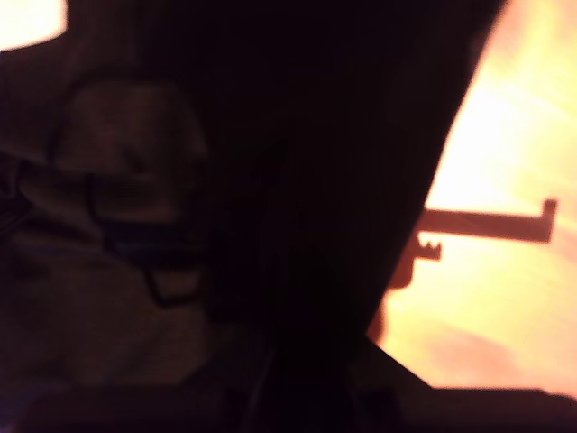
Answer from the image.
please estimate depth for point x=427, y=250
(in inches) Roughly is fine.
About 7 in.
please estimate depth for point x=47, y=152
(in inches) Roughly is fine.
About 7 in.
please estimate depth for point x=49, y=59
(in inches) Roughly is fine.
About 7 in.
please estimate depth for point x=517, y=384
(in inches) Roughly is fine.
About 8 in.
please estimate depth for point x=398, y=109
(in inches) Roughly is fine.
About 6 in.
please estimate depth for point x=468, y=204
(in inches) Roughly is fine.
About 7 in.
